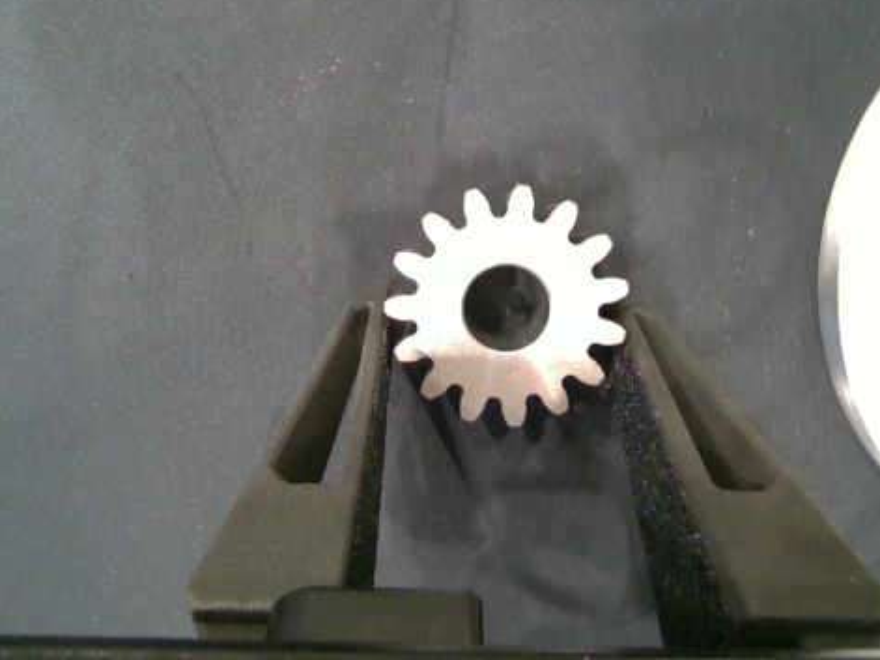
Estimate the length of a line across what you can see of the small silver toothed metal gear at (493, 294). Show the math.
Physical span ≈ 4.1 cm
Edges: (422, 222), (579, 380)
Span in the image = sqrt((579 - 422)^2 + (380 - 222)^2) = 223 px
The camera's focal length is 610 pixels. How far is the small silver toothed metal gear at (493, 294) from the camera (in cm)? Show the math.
Distance = focal length * physical span / span in the image = 610 * 4.1 / 223 = 11.2 cm
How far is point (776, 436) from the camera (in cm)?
13.2
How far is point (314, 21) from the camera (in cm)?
12.1
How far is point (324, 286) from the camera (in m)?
0.129
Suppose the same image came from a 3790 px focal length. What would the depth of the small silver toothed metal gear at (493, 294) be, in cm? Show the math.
Distance = focal length * physical span / span in the image = 3790 * 4.1 / 223 = 69.7 cm
